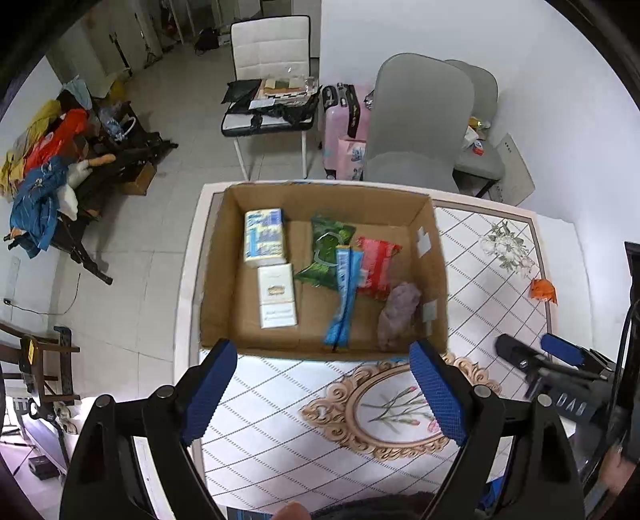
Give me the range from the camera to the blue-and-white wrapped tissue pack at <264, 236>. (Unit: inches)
15.5 inches

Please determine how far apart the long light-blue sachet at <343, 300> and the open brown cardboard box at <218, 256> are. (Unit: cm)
20.4 centimeters

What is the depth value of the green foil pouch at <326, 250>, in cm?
39.4 centimeters

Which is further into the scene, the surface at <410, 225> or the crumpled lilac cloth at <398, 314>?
the surface at <410, 225>

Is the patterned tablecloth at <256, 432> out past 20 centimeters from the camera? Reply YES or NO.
YES

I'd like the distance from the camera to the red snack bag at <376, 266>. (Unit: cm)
40.2 centimeters

